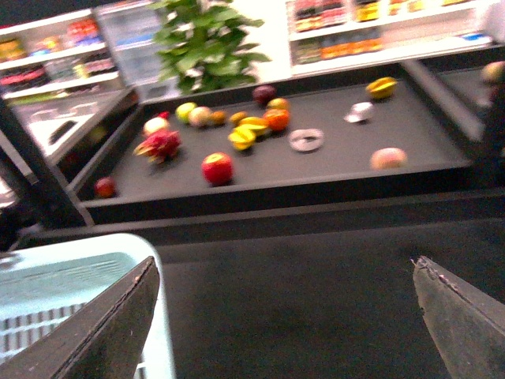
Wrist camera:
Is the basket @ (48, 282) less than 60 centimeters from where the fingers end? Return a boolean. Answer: True
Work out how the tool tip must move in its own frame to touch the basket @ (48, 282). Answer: 22.8 centimeters left, 18.0 centimeters down, 16.4 centimeters forward
